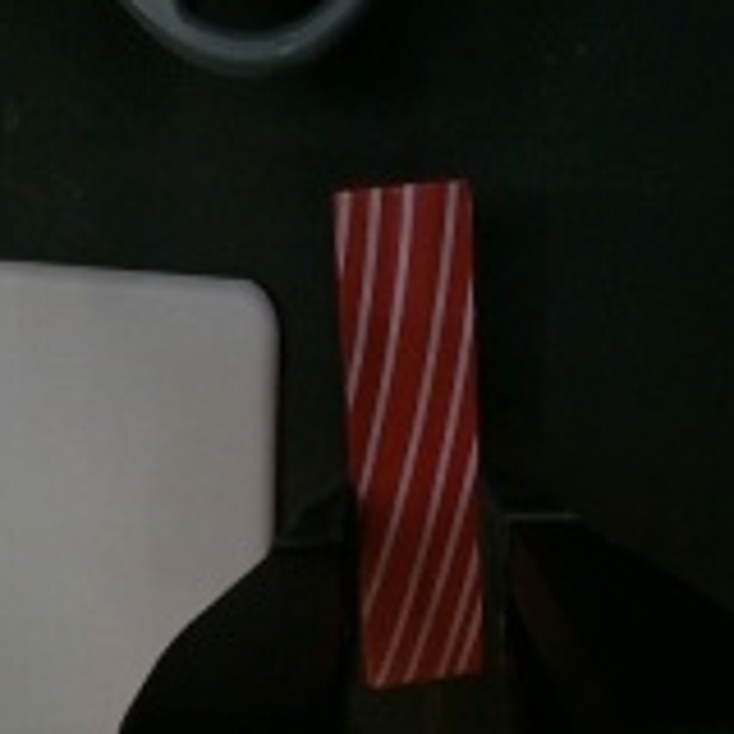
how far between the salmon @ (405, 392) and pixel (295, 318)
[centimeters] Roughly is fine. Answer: 3 cm
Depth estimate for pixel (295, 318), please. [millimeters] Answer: 147 mm
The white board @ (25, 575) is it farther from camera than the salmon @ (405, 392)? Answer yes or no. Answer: Yes
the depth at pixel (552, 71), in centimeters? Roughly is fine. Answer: 14 cm
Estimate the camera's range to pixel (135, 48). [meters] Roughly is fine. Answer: 0.15 m
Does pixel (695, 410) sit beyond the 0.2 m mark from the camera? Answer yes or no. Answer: No
